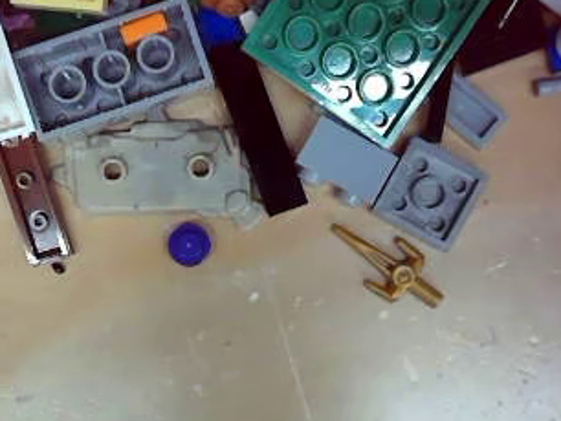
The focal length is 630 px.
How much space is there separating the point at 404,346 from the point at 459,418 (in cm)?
1.8

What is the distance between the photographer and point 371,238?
0.122m

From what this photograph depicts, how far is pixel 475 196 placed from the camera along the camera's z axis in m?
0.124

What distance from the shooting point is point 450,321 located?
0.126 metres

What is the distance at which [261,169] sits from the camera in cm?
11.4

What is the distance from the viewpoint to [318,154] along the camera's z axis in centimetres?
11.6

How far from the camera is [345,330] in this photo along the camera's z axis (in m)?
0.121

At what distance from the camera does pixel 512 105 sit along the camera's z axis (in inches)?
5.17

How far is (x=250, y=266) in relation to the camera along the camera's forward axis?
4.64 inches

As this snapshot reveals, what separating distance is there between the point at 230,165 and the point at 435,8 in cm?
4.1

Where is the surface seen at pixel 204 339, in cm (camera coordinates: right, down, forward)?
(-1.4, 2.4, 11.5)

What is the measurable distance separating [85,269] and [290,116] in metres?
0.046

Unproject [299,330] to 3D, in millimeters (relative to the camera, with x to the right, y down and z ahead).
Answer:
(4, 22, 119)

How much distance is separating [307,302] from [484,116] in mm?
47

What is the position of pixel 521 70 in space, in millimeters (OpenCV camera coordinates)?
(44, -25, 132)

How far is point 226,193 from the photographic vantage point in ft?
0.376

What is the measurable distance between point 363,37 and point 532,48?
0.116 feet
